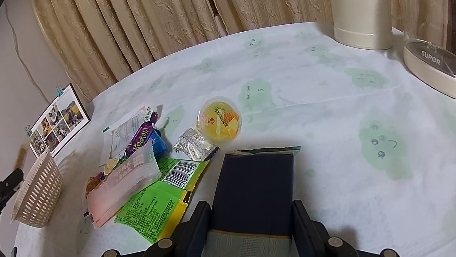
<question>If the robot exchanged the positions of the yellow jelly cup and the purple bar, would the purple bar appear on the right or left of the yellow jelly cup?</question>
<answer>Right.</answer>
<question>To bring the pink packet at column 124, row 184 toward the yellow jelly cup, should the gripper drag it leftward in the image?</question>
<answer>No.</answer>
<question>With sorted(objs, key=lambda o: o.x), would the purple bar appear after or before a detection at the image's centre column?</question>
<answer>Before.</answer>
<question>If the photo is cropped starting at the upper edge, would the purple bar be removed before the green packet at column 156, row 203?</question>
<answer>Yes.</answer>
